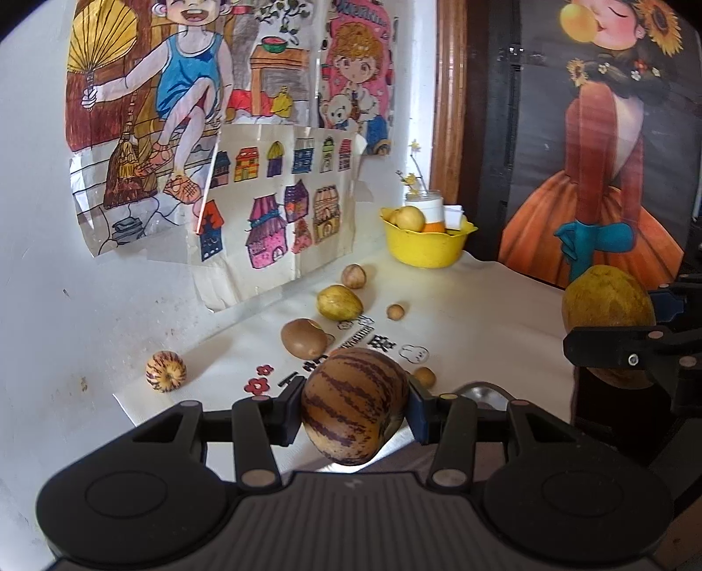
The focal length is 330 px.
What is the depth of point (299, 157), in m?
0.480
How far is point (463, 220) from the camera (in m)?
0.708
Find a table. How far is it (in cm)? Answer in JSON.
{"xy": [483, 308], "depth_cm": 56.5}
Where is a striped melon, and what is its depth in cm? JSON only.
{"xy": [353, 404], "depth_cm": 11.5}
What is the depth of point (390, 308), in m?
0.520
